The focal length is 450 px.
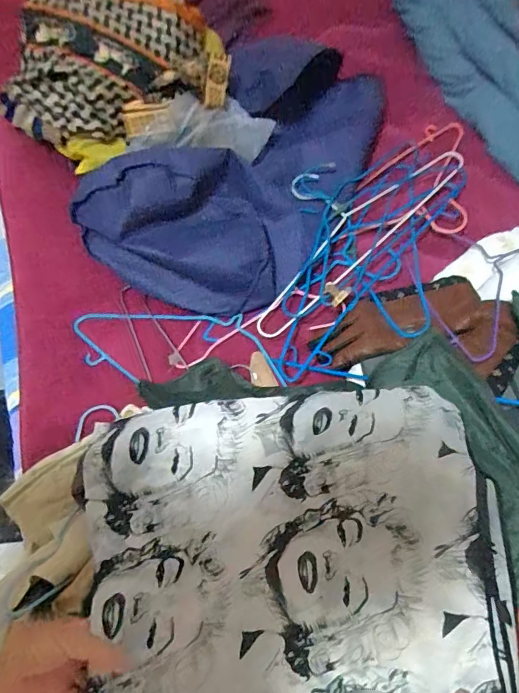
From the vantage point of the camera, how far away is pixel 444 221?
745 millimetres

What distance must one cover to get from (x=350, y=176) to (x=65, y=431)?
0.63 m

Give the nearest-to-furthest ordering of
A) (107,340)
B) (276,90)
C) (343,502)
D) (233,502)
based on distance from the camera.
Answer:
(343,502), (233,502), (107,340), (276,90)

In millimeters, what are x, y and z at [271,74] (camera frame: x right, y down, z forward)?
(35, -457, 868)

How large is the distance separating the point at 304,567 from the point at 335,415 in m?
0.16

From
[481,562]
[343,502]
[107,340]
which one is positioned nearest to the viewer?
[481,562]

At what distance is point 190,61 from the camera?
816 millimetres

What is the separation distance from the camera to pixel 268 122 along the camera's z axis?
872 mm

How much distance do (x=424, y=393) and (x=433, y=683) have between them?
29.3cm

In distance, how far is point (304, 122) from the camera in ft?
2.77

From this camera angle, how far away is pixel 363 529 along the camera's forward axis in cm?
41.8

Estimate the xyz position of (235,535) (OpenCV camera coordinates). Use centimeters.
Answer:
(-2.2, 20.3, 46.3)

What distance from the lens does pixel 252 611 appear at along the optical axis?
1.476ft

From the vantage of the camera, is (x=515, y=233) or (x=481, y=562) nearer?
(x=481, y=562)

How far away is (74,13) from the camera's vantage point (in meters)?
0.81

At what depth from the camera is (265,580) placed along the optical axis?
455mm

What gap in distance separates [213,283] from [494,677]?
2.038ft

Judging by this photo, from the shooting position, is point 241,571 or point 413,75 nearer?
point 241,571

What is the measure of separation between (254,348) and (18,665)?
471mm

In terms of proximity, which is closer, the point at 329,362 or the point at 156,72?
the point at 329,362

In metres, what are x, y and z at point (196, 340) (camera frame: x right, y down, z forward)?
(-0.092, 0.000, 0.759)

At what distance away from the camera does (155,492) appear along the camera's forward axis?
51.2cm

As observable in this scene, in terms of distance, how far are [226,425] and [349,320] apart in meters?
0.27
